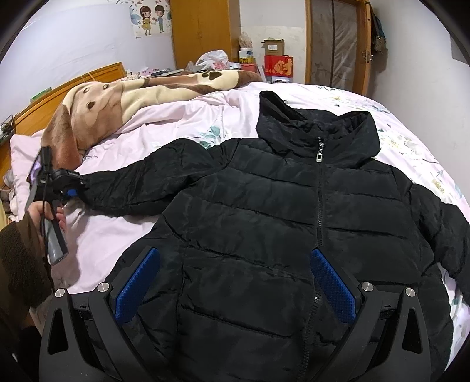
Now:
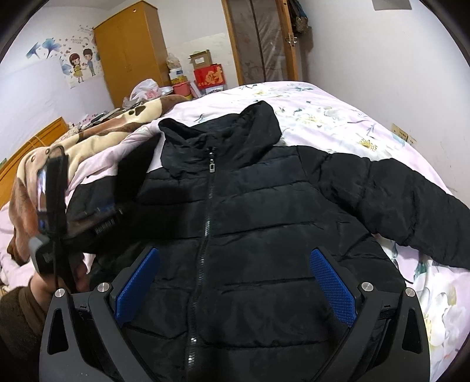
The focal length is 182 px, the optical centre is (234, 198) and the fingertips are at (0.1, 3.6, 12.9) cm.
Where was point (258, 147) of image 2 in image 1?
[364, 155]
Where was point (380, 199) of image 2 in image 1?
[447, 236]
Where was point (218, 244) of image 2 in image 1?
[335, 237]
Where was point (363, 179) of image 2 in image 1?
[438, 215]
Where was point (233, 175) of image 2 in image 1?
[339, 172]
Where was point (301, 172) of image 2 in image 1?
[396, 191]
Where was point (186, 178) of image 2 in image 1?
[292, 159]
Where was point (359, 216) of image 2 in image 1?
[433, 244]
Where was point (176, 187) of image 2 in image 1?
[282, 164]
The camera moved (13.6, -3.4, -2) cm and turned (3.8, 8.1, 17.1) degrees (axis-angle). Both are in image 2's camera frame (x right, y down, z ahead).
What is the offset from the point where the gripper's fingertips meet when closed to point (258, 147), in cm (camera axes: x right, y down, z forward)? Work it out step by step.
In image 1: (364, 155)
Lens distortion: too large to triangulate
Depth ≈ 35.3 cm
Right of the camera ≈ 4.9 cm
Down from the camera ≈ -10.1 cm
Offset = (right, down, depth) − fingertips = (4.9, -10.1, 35.3) − (0.1, 3.6, 12.9) = (4.8, -13.7, 22.4) cm
Between the fingers? no
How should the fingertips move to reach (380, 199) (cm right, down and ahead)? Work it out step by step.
In image 1: (447, 236)
Lens distortion: too large to triangulate
Depth ≈ 19.0 cm
Right of the camera ≈ 20.2 cm
Down from the camera ≈ 0.2 cm
Offset = (right, down, depth) − fingertips = (20.2, 0.2, 19.0) − (0.1, 3.6, 12.9) = (20.1, -3.4, 6.1) cm
Between the fingers? no
